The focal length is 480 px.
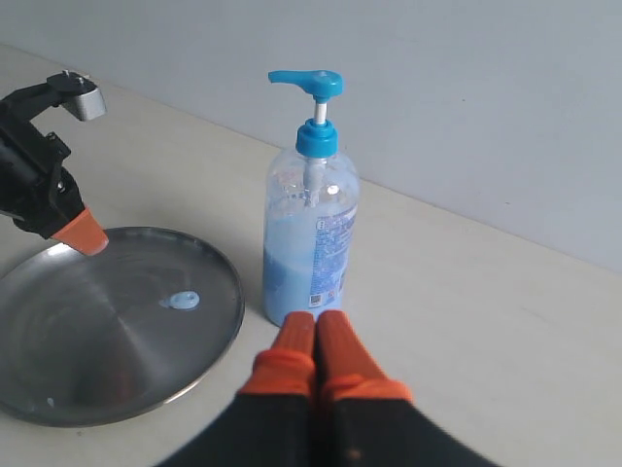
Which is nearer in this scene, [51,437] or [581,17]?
[51,437]

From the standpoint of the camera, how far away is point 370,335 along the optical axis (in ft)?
1.651

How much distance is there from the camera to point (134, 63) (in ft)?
2.959

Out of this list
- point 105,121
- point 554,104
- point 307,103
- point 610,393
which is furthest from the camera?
point 105,121

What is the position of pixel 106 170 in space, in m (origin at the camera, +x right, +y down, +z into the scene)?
(-0.300, -0.064, 0.712)

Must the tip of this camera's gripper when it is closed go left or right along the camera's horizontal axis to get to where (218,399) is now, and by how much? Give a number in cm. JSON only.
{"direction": "left", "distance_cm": 8.4}

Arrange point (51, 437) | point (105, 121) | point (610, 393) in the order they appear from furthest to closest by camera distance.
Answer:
1. point (105, 121)
2. point (610, 393)
3. point (51, 437)

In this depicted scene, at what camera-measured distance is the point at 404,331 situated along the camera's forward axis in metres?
0.512

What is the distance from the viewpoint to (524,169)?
24.01 inches

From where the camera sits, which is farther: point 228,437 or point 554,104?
point 554,104

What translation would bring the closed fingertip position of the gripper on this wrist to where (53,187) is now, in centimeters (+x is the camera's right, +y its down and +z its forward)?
(-19.6, -5.4, 24.7)

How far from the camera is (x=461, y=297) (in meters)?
0.559

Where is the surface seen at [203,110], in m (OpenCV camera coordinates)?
(-0.191, -0.187, 0.865)

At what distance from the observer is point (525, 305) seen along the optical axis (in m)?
0.557

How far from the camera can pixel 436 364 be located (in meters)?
0.480

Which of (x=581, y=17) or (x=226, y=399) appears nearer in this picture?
(x=226, y=399)

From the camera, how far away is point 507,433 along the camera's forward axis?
1.403 feet

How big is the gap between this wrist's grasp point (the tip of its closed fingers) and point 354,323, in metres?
0.406

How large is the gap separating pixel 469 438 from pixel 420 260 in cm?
23.0

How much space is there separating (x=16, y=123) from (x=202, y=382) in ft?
0.877

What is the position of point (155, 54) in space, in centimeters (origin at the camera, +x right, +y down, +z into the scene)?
(-27.4, -28.4, 86.0)

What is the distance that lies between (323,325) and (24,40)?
3.947 ft

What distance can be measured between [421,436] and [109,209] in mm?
639

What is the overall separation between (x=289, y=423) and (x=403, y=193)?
2.205ft

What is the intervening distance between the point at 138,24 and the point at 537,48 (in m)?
0.650

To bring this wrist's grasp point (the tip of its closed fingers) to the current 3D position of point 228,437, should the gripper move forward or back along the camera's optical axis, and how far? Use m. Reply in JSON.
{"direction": "back", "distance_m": 0.052}

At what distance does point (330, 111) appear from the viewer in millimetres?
721
